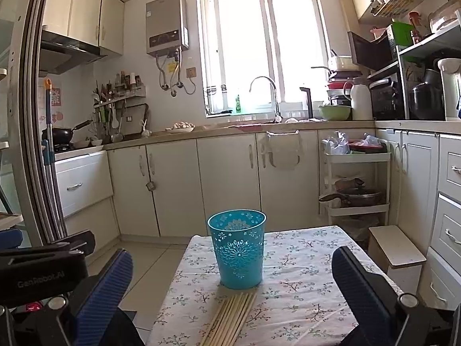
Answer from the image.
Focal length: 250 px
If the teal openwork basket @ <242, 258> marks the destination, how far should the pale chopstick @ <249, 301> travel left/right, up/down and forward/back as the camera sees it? Left: 14 millimeters, up: 93 millimeters, forward: 24 millimeters
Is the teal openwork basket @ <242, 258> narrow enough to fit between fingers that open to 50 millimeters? No
